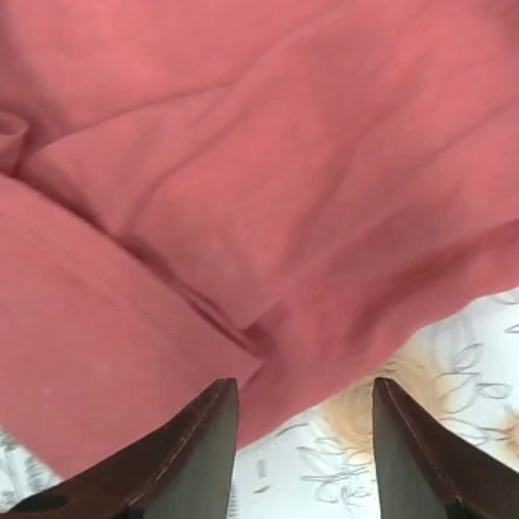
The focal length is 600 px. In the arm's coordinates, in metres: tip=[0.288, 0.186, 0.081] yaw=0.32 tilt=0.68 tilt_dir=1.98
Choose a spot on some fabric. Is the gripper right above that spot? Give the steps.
Fabric: at (172, 168)
Going straight down, the gripper lands at: (319, 339)
Error right in the image ≈ -0.045 m
Error up in the image ≈ 0.057 m
Image right, in the arm's axes = (cos(yaw), sin(yaw)) = (cos(0.32), sin(0.32)) = (0.949, 0.315)
Image up, in the arm's axes = (-sin(yaw), cos(yaw)) = (-0.315, 0.949)
Move = error right · image right + error up · image up = -0.045 · (0.949, 0.315) + 0.057 · (-0.315, 0.949) = (-0.061, 0.040) m
New position = tip + move = (0.288, 0.186) + (-0.061, 0.040) = (0.227, 0.226) m
Length of the move = √((-0.061)² + 0.040²) = 0.073 m
Lined up (within 0.02 m)? 0.073 ≥ 0.02, so no
